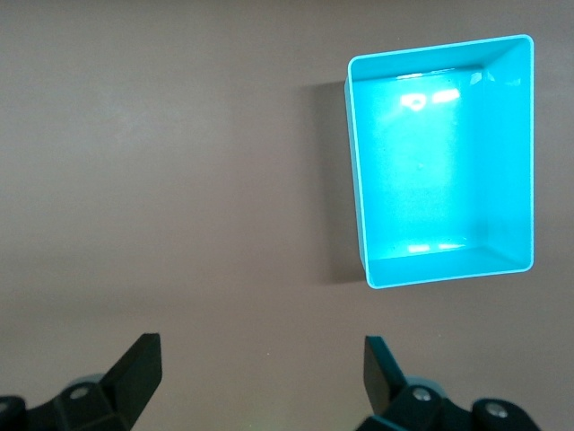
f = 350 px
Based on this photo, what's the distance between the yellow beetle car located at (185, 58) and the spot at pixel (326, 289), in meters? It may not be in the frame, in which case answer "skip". skip
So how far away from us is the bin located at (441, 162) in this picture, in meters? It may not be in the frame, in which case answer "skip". 0.574 meters.
